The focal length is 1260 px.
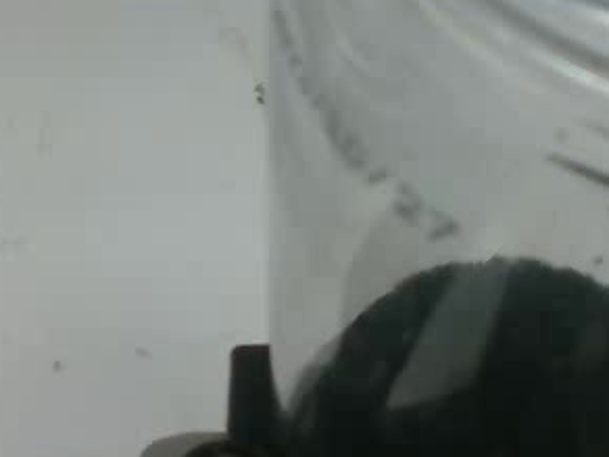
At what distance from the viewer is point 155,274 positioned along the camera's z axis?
46.0 cm

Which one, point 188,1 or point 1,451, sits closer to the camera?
point 1,451

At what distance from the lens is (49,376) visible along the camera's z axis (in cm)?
44.0

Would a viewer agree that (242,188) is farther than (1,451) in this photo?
Yes

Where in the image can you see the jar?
(587, 178)

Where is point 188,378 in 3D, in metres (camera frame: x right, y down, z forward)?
(-0.040, 0.052, 0.434)

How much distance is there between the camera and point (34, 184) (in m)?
0.491

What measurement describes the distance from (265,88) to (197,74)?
3.1cm

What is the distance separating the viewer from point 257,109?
502 millimetres

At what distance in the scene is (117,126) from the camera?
505 mm

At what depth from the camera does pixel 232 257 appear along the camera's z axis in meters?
0.461

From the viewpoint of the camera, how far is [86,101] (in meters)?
0.514

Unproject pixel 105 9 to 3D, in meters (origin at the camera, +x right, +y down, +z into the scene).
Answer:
(-0.087, -0.096, 0.544)

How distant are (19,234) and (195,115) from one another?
84 mm

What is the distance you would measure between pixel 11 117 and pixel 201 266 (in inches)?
4.50

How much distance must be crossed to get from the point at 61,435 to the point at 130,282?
0.205 feet

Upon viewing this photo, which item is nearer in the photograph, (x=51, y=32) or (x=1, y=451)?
(x=1, y=451)

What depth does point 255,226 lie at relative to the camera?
1.537ft
